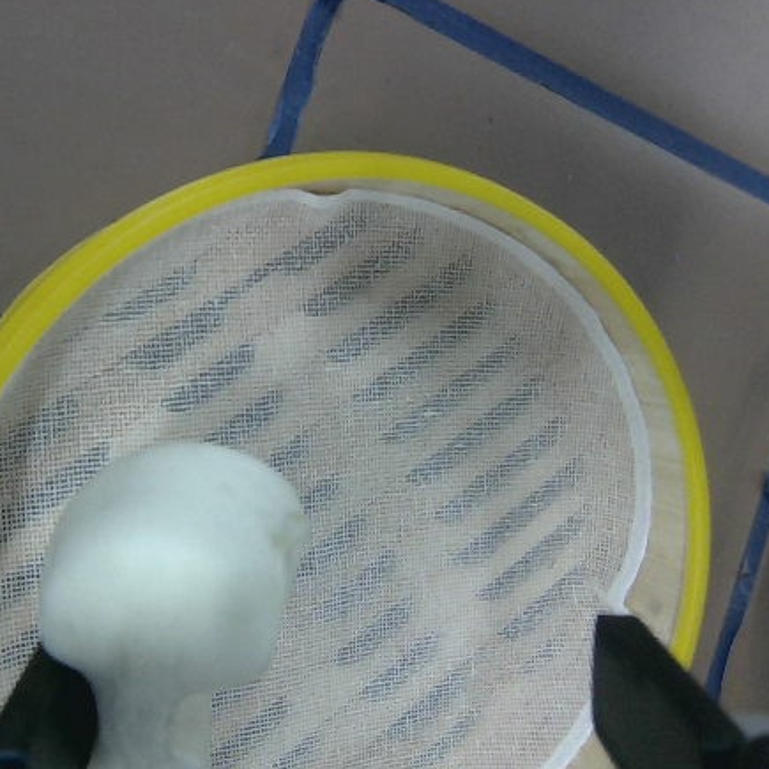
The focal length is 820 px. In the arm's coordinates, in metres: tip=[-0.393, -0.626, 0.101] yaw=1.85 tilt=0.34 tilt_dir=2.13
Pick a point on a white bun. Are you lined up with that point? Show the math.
White bun: pixel (174, 577)
Going straight down, the gripper lands at: (208, 526)
Offset right in the image ≈ -0.031 m
Offset up in the image ≈ 0.016 m, ignoring height (the point only appears below the landing spot because of the viewpoint)
Image right, in the arm's axes = (cos(yaw), sin(yaw)) = (cos(1.85), sin(1.85)) = (-0.276, 0.961)
Image up, in the arm's axes = (-sin(yaw), cos(yaw)) = (-0.961, -0.276)
Move = offset right × image right + offset up × image up = -0.031 × (-0.276, 0.961) + 0.016 × (-0.961, -0.276) = (-0.007, -0.034) m
Goal = tip + move = (-0.393, -0.626) + (-0.007, -0.034) = (-0.400, -0.660) m
Distance to move = √((-0.007)² + (-0.034)²) = 0.035 m
Lined up (within 0.02 m)? 0.035 ≥ 0.02, so no
